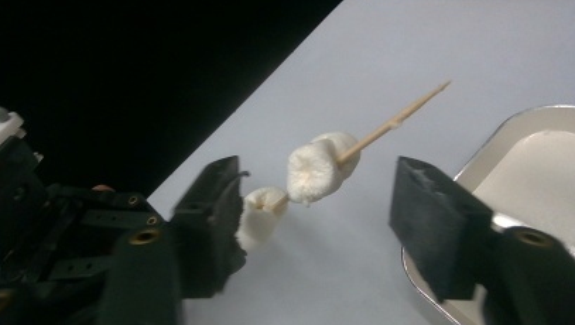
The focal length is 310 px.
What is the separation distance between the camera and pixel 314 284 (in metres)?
0.23

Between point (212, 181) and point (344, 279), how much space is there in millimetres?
166

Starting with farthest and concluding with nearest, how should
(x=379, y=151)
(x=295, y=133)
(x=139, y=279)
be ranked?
(x=295, y=133) → (x=379, y=151) → (x=139, y=279)

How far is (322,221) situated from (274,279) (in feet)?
0.20

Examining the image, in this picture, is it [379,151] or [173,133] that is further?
[173,133]

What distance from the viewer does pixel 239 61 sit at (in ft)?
2.32

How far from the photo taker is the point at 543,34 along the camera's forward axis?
25.4 cm

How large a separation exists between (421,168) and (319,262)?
16.9 cm

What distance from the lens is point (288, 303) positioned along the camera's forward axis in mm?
231

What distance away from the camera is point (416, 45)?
0.33 m

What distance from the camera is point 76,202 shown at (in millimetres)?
169

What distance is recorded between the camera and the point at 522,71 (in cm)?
24.4

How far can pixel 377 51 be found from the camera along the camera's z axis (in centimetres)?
35.5

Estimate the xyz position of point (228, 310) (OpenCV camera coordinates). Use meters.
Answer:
(-0.050, 0.124, 0.256)

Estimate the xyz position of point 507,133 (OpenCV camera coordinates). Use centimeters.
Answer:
(14.9, -2.0, 20.7)

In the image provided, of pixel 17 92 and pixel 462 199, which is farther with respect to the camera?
pixel 17 92

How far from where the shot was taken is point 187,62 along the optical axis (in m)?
0.67

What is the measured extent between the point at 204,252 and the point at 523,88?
0.27 m

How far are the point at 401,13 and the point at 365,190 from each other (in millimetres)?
248

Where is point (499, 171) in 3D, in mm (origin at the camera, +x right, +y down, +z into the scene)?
(143, 6, 206)

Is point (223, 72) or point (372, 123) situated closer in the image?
point (372, 123)

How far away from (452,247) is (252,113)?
37.0 cm

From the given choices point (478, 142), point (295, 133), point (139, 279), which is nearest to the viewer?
point (139, 279)
